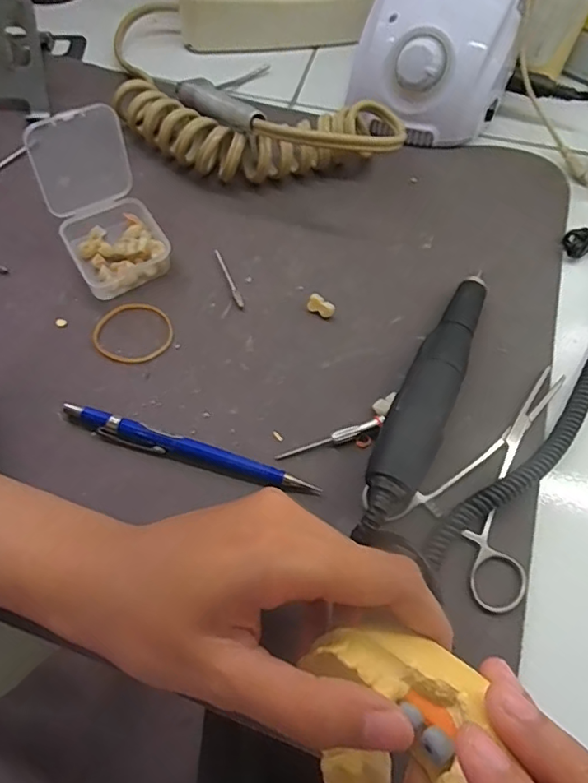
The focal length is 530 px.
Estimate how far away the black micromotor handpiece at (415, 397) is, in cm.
27.4
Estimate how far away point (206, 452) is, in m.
0.265
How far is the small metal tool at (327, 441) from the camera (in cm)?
27.6
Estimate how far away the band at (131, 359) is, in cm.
30.8
